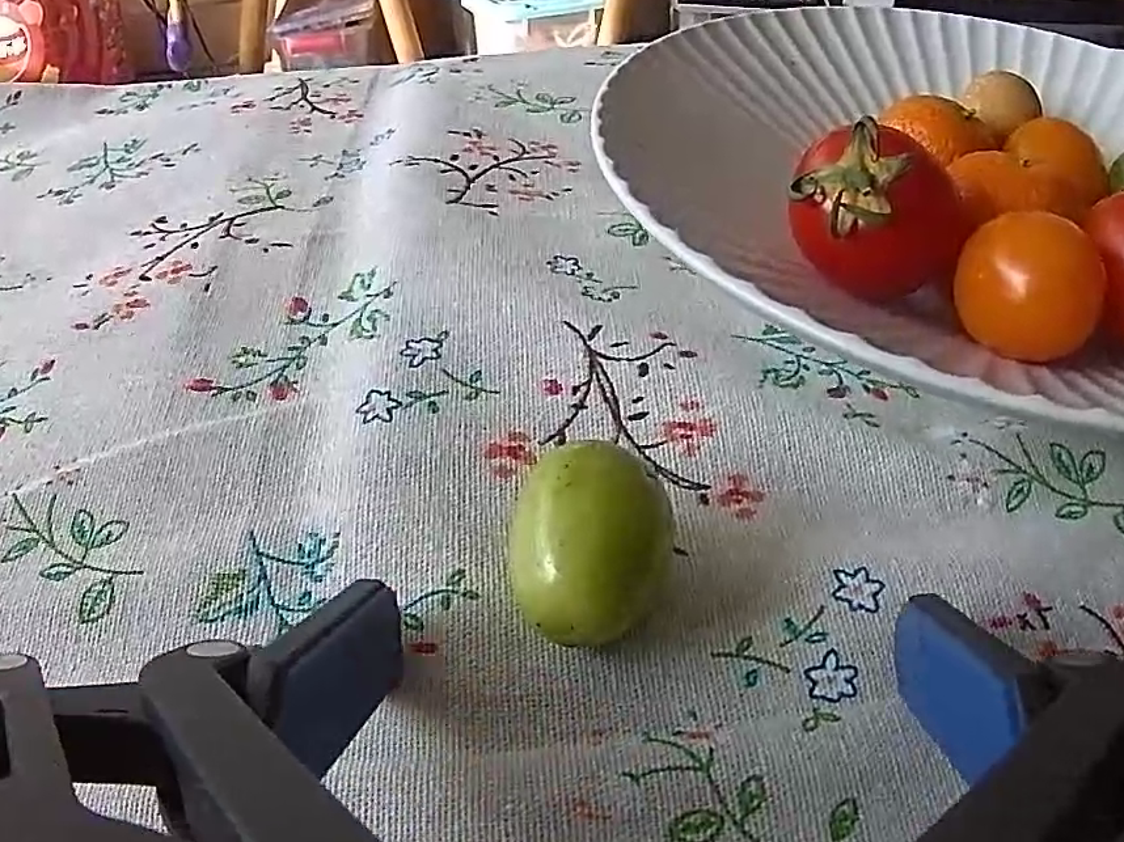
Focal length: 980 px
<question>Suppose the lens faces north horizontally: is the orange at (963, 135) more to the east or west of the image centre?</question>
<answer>east</answer>
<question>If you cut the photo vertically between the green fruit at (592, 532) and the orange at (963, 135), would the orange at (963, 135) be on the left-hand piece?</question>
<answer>no</answer>
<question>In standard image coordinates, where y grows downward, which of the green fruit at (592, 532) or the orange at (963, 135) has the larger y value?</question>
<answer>the green fruit</answer>
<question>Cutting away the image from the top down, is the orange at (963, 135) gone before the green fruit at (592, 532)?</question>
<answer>yes</answer>
